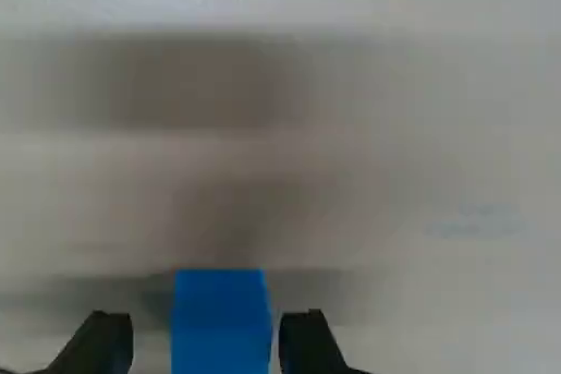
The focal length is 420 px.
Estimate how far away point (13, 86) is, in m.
0.139
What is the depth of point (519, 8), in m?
0.140
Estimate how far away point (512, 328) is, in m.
0.196
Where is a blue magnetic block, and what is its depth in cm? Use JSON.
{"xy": [221, 320], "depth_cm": 14.3}
